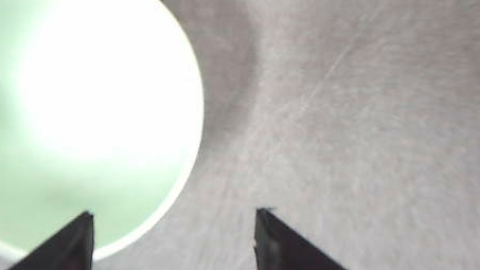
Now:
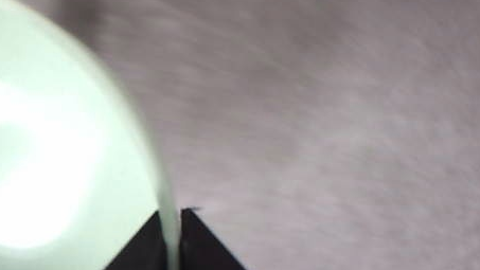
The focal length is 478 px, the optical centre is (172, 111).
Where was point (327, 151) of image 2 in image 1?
[274, 114]
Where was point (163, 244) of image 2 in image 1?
on the gripper
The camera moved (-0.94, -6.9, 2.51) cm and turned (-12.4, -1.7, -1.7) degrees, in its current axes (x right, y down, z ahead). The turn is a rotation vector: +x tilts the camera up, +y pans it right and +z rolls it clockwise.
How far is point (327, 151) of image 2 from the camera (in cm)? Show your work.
Match in image 1: (274, 114)
Lens distortion: small
Corrected for the turn = (274, 114) rotated by (12.4, 1.7, 1.7) degrees = (293, 12)
Shift in y = 12 - 151 = -139 px
Pixels from centre = 12 - 111 = -99 px
Depth = (focal length · move down - pixels from centre · move ahead) / shift = (478 · (-6.9) - (-99) · 2.51) / (-139) = (-3298.2 - (-248.49)) / (-139) = -3049.71 / (-139) = 21.9 cm
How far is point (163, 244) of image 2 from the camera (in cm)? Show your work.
Match in image 1: it moves with the camera, so can't triangulate
Estimated depth ≈ 10.6 cm
